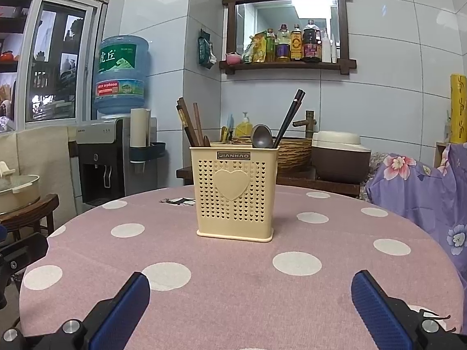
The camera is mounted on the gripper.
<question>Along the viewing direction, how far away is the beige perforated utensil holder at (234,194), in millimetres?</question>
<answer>403 mm</answer>
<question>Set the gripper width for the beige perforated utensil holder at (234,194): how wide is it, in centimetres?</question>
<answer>13.1 cm</answer>
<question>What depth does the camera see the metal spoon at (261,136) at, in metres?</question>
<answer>0.415 m</answer>
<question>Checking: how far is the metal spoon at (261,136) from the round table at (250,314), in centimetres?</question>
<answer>28.4 cm</answer>
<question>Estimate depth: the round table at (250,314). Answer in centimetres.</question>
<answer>24.9 cm</answer>
